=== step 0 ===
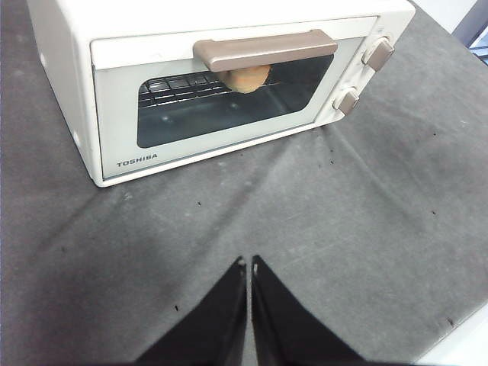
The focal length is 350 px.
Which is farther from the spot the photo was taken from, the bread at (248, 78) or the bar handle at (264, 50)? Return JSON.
{"answer": "bread"}
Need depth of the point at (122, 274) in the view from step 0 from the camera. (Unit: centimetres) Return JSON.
{"answer_cm": 33.8}
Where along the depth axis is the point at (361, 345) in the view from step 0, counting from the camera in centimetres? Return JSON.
{"answer_cm": 36.5}
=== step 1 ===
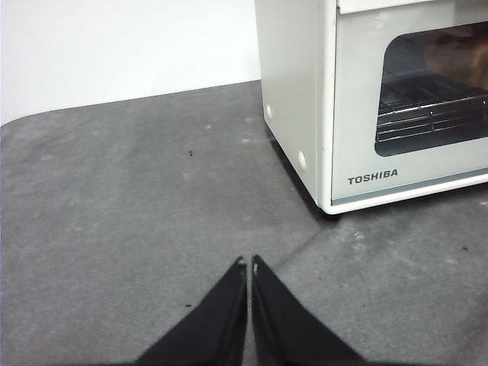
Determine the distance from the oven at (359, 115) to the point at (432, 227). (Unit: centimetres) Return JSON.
{"answer_cm": 12.9}
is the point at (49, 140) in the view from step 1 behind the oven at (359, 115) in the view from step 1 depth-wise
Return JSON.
{"answer": true}
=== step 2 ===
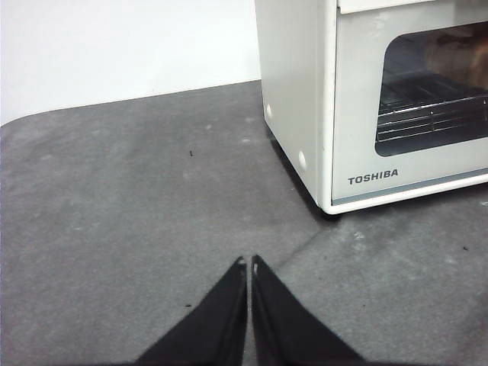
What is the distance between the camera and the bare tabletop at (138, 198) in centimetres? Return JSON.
{"answer_cm": 37.9}
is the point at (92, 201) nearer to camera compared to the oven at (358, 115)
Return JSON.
{"answer": false}
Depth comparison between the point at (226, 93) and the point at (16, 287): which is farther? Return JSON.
{"answer": "point at (226, 93)"}
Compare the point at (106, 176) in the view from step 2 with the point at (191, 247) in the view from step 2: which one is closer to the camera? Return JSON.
{"answer": "point at (191, 247) in the view from step 2"}
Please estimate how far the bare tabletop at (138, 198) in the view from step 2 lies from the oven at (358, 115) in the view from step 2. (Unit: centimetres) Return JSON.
{"answer_cm": 25.0}
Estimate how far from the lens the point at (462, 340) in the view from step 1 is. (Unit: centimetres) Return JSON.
{"answer_cm": 21.1}
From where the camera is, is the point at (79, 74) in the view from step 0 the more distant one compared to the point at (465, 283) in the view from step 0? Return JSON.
{"answer": false}
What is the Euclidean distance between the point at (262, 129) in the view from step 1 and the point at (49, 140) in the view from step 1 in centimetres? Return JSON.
{"answer_cm": 33.5}
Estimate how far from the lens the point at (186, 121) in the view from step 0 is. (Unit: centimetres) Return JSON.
{"answer_cm": 38.7}
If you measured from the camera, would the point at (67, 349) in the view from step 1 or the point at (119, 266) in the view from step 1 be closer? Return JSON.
{"answer": "point at (67, 349) in the view from step 1"}
